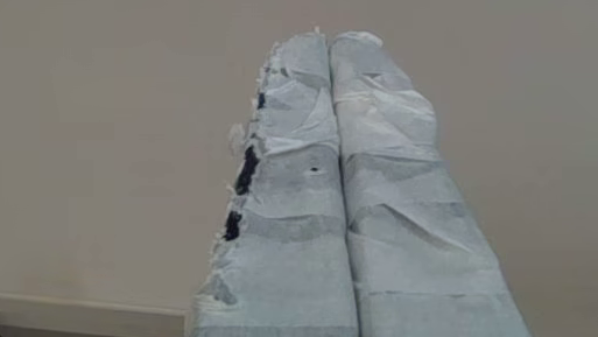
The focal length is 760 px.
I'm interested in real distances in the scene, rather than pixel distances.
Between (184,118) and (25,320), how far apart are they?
7.9 centimetres

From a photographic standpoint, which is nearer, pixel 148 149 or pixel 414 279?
pixel 414 279

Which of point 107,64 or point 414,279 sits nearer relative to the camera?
point 414,279

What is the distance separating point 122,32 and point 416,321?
0.206m

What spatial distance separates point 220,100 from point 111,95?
0.037 metres

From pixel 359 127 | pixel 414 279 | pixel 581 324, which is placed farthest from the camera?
pixel 581 324

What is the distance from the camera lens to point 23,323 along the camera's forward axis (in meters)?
0.232

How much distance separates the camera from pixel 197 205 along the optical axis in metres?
0.235

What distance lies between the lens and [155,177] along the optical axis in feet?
0.786

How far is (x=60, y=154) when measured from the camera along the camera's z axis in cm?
24.2

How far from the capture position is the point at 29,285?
0.224 m

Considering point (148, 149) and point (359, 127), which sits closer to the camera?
point (359, 127)

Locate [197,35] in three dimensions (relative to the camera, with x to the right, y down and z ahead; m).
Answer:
(-0.036, -0.047, 0.264)

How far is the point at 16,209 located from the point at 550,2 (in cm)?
19.7

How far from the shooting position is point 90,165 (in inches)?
9.50

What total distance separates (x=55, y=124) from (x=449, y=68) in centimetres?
13.4

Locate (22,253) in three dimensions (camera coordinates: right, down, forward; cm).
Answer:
(-8.4, 2.5, 22.8)

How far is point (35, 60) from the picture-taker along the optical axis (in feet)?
0.848

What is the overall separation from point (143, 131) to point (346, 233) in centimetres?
16.3

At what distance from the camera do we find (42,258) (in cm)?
22.7

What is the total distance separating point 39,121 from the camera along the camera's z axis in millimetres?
248

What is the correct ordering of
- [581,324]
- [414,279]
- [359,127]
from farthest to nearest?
[581,324]
[359,127]
[414,279]

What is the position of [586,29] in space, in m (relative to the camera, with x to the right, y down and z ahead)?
(0.101, -0.049, 0.268)
